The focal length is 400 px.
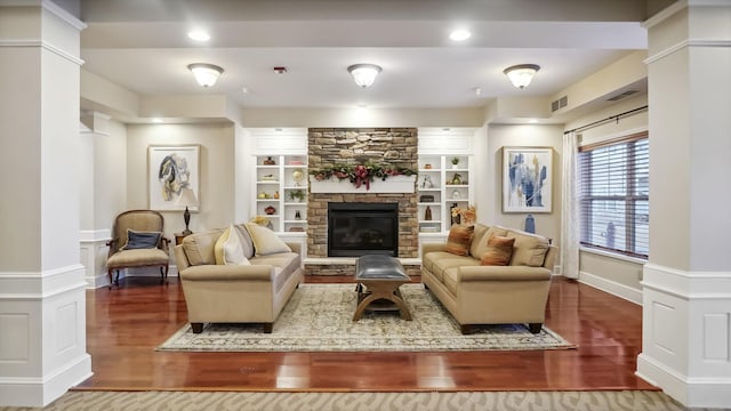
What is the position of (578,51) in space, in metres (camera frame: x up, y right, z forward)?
(1.63, 2.26, 4.21)

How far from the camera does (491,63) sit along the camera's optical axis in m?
4.59

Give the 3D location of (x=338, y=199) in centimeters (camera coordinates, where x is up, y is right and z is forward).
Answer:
(11, -49, 716)

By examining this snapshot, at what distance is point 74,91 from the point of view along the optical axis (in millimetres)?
2859

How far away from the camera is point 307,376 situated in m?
2.93

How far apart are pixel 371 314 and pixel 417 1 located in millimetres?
3101

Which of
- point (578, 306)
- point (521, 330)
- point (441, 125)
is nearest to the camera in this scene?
point (521, 330)

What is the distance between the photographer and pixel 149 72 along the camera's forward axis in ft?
16.2

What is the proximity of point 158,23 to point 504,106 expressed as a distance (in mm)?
4862

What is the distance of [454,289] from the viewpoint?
393 cm

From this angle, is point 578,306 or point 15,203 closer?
point 15,203

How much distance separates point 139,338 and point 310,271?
10.9 ft

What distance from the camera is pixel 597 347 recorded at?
350 centimetres

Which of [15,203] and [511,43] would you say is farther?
[511,43]

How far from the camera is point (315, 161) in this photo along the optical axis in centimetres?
715

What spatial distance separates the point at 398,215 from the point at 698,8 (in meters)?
5.08

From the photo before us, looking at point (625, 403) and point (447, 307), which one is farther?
point (447, 307)

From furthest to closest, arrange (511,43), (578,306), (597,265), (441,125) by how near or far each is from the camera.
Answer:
(441,125)
(597,265)
(578,306)
(511,43)

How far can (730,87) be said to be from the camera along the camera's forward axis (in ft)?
8.42

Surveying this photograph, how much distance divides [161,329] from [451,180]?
534 centimetres

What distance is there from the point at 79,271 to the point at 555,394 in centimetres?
345

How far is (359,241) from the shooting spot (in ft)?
23.9

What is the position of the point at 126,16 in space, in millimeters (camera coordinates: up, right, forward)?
(1379, -1746, 2891)
